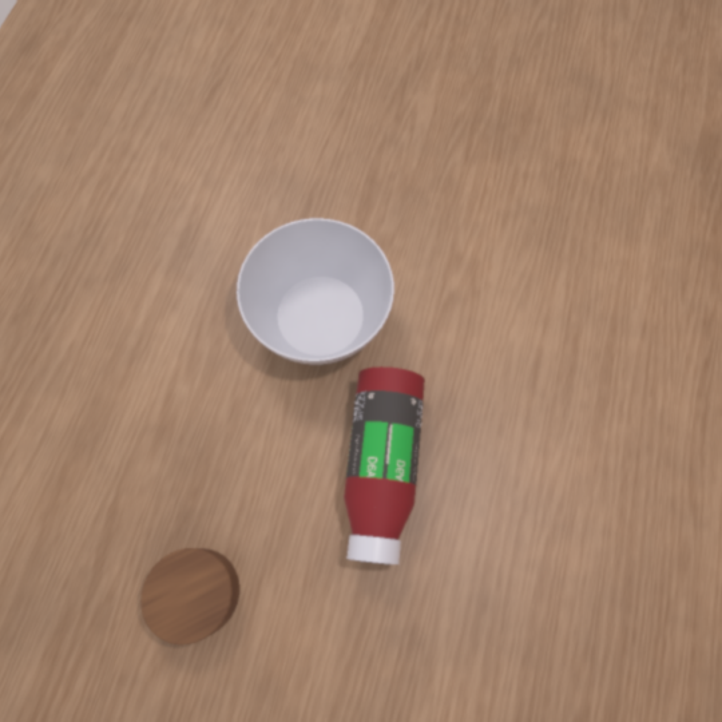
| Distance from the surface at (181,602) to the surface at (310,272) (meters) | 0.221 |
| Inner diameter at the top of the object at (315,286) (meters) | 0.094 |
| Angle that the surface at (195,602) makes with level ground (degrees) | 0 |
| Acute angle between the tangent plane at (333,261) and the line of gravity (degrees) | 28 |
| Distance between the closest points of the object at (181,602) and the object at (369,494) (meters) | 0.066 |
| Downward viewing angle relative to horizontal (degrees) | 72 |
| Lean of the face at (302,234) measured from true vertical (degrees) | 14 |
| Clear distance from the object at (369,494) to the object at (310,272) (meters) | 0.011 |
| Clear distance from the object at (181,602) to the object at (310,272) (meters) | 0.119 |
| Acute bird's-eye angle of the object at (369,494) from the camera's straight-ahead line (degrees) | 6 |
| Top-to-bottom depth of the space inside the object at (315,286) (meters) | 0.045 |
